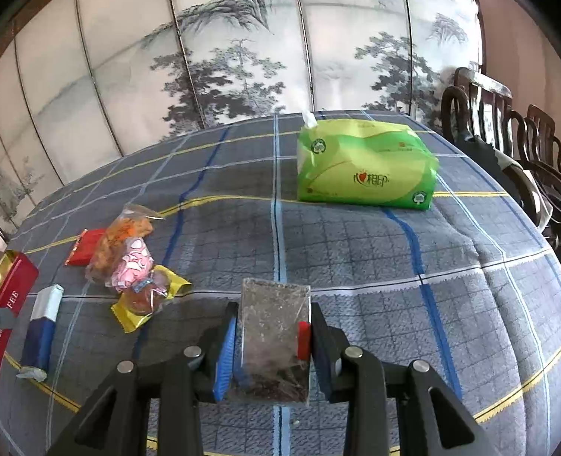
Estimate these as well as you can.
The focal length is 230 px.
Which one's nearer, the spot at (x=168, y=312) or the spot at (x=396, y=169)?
the spot at (x=168, y=312)
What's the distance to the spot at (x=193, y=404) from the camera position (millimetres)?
~47 mm
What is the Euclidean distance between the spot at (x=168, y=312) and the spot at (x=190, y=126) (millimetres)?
~974 mm
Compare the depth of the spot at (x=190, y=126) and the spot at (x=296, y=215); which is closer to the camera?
the spot at (x=296, y=215)
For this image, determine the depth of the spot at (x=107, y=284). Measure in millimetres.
~137 mm
